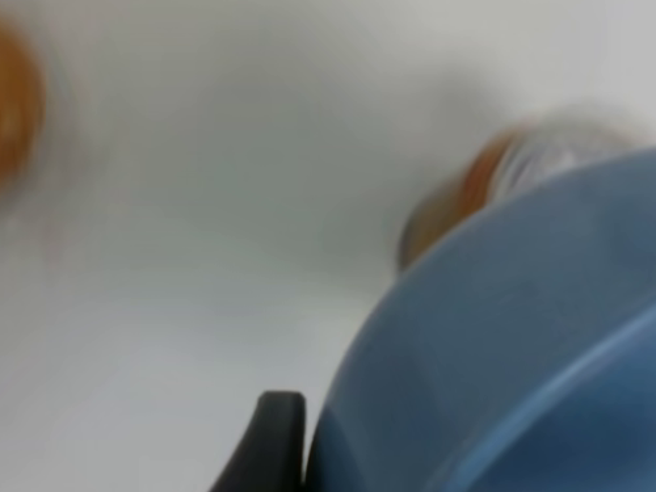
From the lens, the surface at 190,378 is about 0.292 m away.
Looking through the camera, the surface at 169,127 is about 0.303 m away.
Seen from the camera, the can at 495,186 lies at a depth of 0.237 m.
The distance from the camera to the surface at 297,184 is 0.310 m.
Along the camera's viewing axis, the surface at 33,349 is 0.283 m out.
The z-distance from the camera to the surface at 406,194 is 0.318 m.
